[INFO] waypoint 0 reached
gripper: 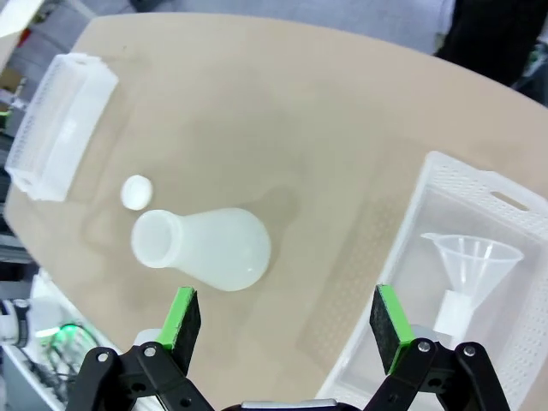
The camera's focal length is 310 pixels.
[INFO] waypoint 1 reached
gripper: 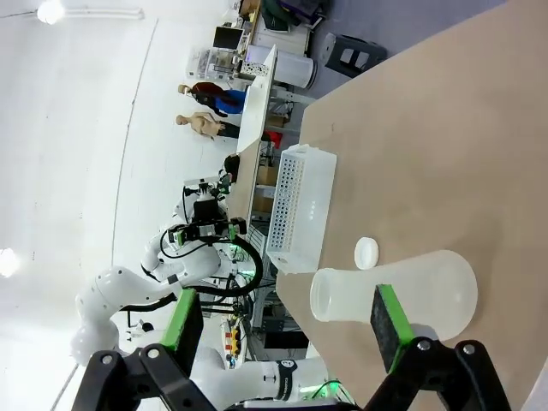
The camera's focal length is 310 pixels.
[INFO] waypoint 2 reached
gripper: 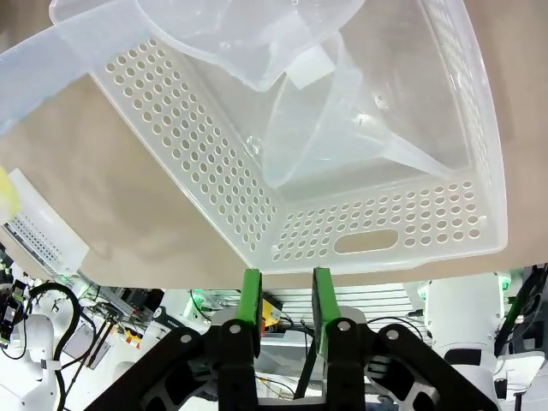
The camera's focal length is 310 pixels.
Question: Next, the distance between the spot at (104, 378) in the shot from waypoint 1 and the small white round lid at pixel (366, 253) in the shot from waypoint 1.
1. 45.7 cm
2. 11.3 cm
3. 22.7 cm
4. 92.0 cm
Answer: 1. 45.7 cm

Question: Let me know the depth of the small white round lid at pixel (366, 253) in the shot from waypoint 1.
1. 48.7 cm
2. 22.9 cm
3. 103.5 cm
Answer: 1. 48.7 cm

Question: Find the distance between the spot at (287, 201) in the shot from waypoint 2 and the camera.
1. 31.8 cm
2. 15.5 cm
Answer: 1. 31.8 cm

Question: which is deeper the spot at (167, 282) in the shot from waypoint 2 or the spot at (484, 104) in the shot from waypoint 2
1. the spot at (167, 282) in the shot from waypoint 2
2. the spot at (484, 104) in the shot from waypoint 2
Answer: 1. the spot at (167, 282) in the shot from waypoint 2

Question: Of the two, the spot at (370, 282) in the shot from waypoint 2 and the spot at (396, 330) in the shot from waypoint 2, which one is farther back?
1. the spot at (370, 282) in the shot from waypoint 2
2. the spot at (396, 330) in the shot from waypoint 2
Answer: 1. the spot at (370, 282) in the shot from waypoint 2

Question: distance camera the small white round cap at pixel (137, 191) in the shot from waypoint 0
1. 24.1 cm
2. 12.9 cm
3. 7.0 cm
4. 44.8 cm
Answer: 4. 44.8 cm

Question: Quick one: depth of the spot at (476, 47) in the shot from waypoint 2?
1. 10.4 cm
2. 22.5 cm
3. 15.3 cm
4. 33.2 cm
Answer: 1. 10.4 cm

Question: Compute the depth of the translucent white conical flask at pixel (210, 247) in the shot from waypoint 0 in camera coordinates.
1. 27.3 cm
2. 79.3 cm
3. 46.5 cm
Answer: 1. 27.3 cm

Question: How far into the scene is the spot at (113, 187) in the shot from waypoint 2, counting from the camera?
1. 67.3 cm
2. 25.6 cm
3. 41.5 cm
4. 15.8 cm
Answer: 3. 41.5 cm

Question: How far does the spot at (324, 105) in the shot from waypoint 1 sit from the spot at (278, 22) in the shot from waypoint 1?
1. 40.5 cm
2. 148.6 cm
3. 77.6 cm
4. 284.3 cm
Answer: 4. 284.3 cm

